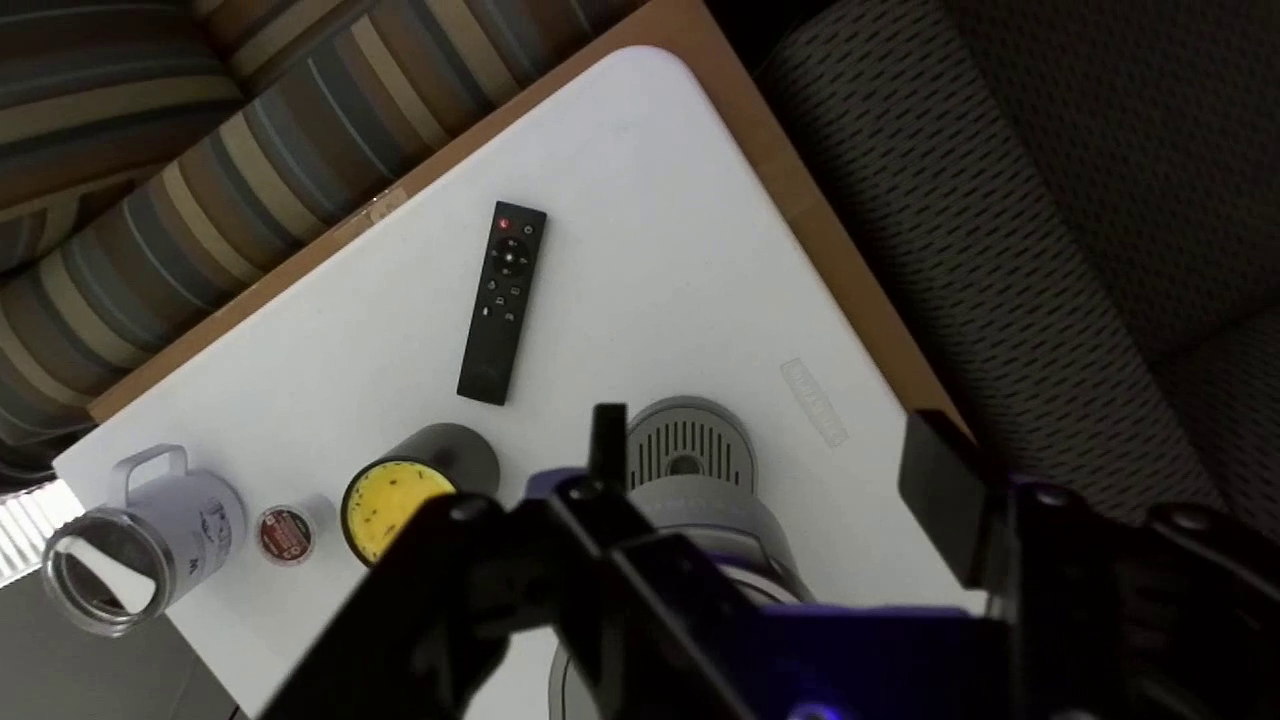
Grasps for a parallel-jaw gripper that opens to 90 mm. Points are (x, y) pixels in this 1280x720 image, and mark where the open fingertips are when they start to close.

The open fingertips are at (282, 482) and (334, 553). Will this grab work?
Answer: Yes

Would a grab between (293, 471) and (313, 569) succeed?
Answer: Yes

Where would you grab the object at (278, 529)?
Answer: [[276, 488], [331, 554]]

